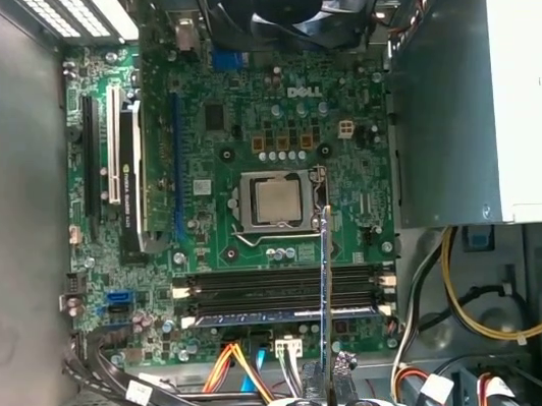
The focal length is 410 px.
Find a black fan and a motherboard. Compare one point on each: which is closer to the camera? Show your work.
Black fan: at (256, 11), depth ~ 21.8 cm
Motherboard: at (211, 155), depth ~ 30.5 cm
Comparison: 21.8 < 30.5
Closer: black fan
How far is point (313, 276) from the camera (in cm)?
30.0
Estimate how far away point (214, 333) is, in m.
0.289
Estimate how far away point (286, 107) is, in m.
0.309
